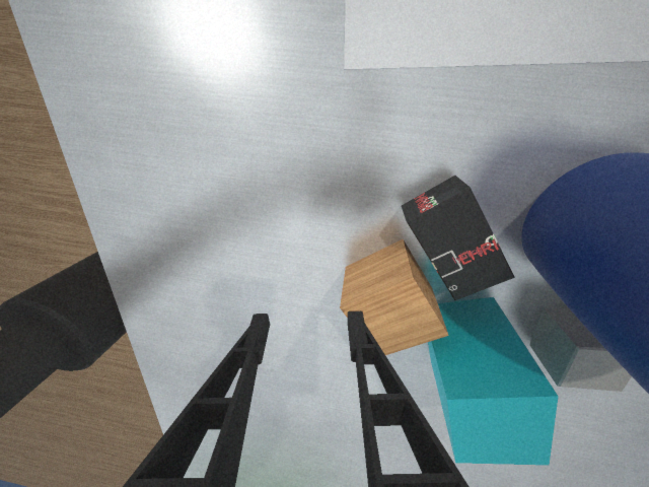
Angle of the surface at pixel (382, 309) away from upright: 90 deg
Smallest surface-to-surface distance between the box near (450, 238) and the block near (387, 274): 0.9 cm
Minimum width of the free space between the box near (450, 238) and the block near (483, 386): 2.2 cm
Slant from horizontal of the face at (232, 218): 0 deg
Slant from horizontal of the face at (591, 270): 88 deg
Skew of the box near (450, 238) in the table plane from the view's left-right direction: 54 deg
